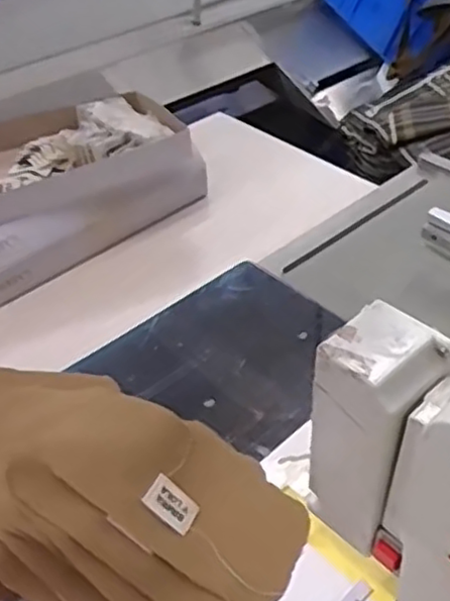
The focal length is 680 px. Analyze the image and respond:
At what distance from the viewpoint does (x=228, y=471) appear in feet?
1.711

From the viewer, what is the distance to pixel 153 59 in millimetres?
1407

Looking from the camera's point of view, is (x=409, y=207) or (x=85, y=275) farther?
(x=409, y=207)

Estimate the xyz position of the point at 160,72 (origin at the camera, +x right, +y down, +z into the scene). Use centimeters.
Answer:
(-13.3, -47.3, 140.9)

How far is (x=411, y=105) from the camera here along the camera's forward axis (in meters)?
1.046

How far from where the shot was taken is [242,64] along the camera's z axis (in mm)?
1446

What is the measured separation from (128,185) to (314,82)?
32.74 inches

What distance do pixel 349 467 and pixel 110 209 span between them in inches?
20.38

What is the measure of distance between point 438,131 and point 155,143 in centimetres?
44.9

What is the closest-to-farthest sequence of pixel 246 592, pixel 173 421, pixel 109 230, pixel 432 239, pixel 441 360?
pixel 441 360
pixel 246 592
pixel 173 421
pixel 432 239
pixel 109 230

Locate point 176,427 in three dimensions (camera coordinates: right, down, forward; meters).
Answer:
(-0.038, 0.098, 0.525)

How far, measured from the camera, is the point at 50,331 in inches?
27.09

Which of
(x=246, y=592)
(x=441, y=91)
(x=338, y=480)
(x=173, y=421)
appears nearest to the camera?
(x=338, y=480)

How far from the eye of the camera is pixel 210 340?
2.147 feet

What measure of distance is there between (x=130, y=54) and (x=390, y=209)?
0.758 metres

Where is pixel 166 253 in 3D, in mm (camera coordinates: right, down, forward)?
(-65, -53, 762)

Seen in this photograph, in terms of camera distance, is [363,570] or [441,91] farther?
[441,91]

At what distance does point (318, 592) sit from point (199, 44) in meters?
1.266

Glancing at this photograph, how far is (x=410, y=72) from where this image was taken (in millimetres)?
1401

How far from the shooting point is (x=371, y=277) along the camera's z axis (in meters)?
0.793

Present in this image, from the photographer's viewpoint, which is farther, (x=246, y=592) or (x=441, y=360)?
(x=246, y=592)

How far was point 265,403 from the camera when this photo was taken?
0.590 m

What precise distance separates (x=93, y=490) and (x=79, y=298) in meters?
0.288
